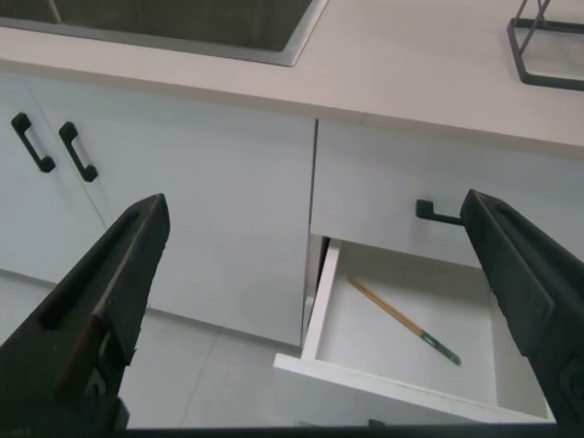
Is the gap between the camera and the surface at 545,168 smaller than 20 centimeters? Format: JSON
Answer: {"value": false}
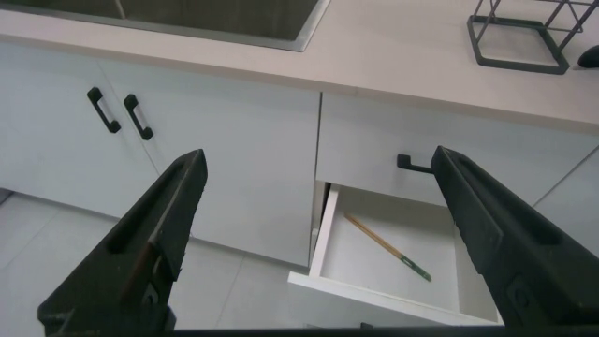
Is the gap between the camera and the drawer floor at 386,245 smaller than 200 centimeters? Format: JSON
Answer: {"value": true}
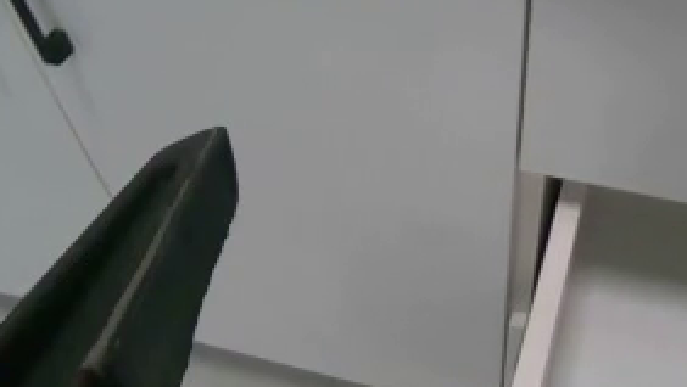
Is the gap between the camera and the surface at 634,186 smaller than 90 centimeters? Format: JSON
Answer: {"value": true}
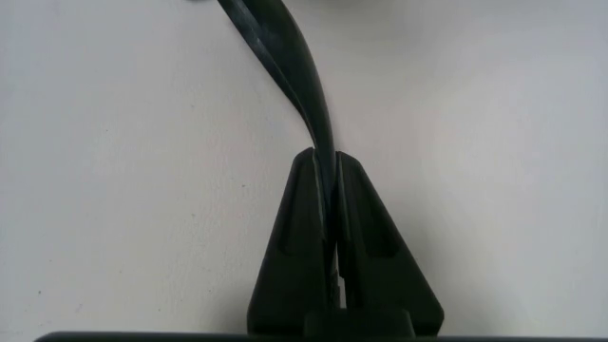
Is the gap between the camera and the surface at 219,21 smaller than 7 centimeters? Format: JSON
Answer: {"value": false}
